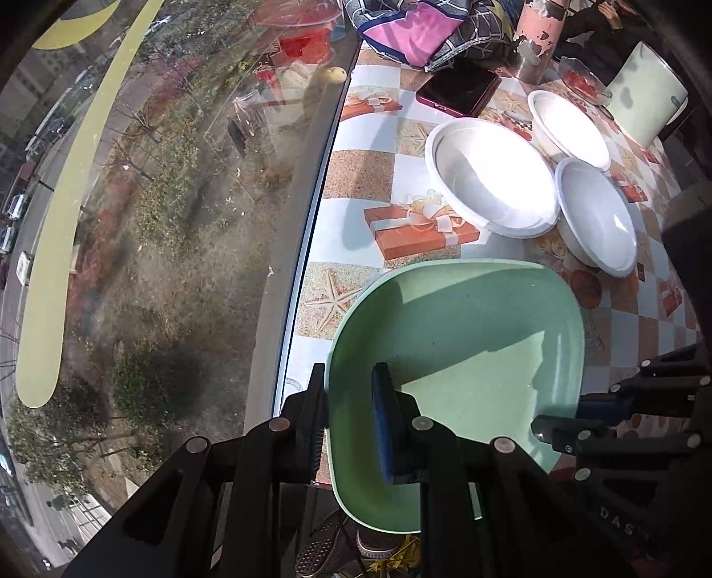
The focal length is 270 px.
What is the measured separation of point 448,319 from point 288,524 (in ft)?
2.053

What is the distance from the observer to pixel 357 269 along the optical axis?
21.4 centimetres

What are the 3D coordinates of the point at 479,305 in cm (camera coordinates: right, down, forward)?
(6.8, 0.1, 13.4)

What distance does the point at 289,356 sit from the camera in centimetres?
20.7

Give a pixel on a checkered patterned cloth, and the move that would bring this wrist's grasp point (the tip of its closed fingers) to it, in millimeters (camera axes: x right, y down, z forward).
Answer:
(356,187), offset (6, -137, 98)

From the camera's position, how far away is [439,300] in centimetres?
13.2

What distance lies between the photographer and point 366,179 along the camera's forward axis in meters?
0.230

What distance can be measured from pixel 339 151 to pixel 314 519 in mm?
785

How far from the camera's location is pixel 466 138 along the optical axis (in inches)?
8.10

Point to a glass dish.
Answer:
(583, 80)

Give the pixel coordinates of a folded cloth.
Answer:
(413, 31)

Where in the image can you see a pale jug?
(645,93)

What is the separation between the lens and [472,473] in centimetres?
6.2

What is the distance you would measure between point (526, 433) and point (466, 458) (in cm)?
11.7

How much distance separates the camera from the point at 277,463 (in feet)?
0.211

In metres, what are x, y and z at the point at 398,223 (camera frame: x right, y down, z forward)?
(0.040, -0.066, 0.220)

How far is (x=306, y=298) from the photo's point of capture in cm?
21.4

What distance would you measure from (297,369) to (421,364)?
0.102 metres

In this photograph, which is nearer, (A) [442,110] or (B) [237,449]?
(B) [237,449]

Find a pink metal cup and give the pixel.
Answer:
(539,40)

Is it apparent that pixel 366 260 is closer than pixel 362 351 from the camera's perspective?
No

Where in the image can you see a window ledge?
(285, 248)

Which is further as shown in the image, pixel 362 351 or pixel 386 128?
pixel 386 128
